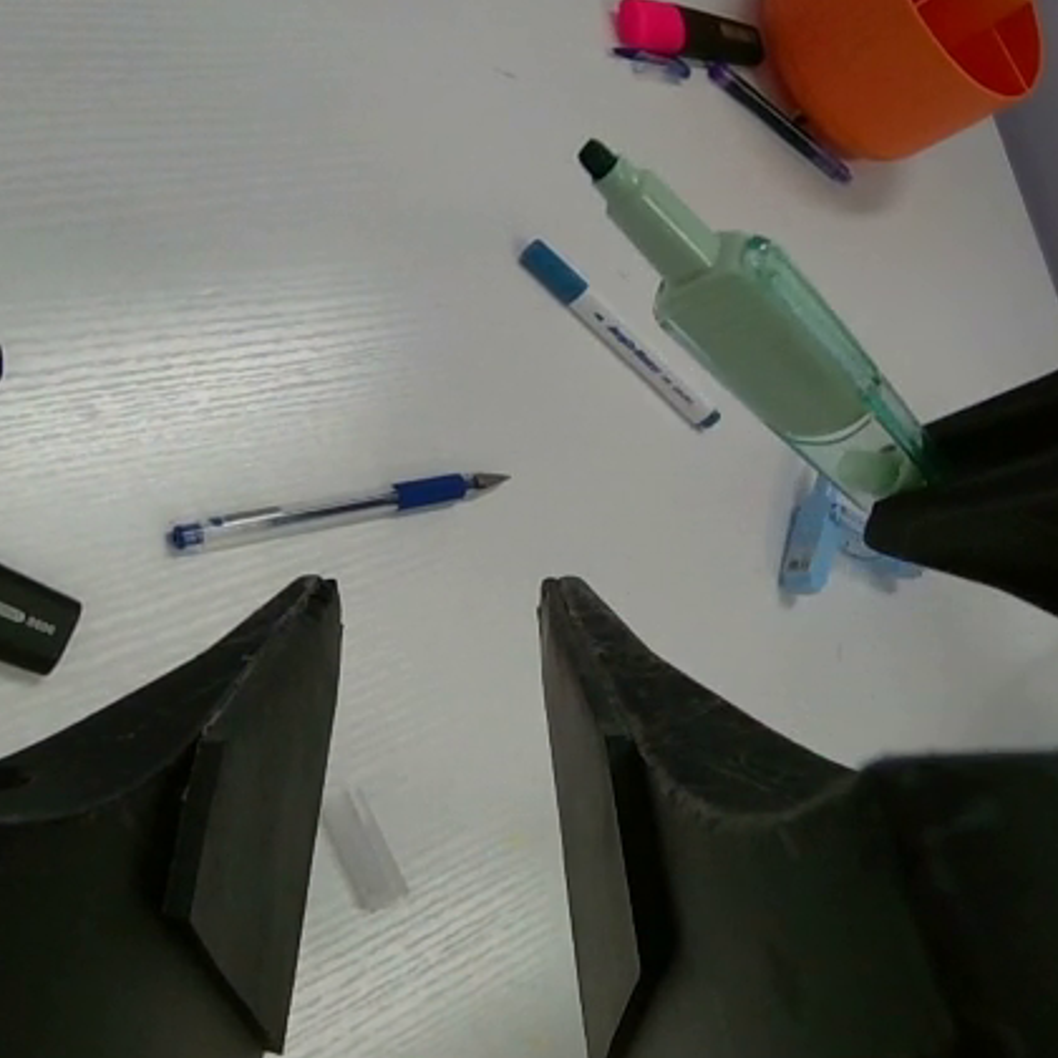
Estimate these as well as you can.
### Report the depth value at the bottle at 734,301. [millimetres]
It's about 180 millimetres away.

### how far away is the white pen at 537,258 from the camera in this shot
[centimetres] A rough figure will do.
It's 43 centimetres away.

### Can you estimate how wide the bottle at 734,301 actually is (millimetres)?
24 millimetres

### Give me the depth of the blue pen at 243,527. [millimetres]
334 millimetres, roughly.

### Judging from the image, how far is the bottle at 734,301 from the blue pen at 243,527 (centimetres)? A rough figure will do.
About 20 centimetres.

